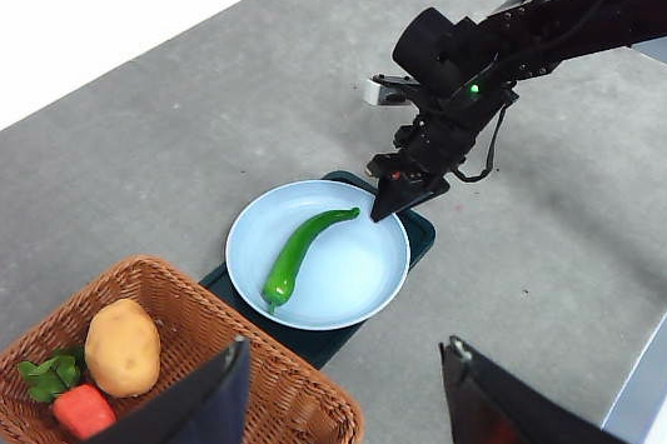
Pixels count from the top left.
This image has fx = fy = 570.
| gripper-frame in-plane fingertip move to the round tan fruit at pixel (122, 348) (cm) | left: 19.6 / down: 18.7 |
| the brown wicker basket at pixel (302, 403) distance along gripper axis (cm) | 31.0 |
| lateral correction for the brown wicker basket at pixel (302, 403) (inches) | left: 1.6 |
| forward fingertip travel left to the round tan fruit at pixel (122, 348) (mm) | 314 |
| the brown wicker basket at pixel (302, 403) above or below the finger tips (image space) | below |
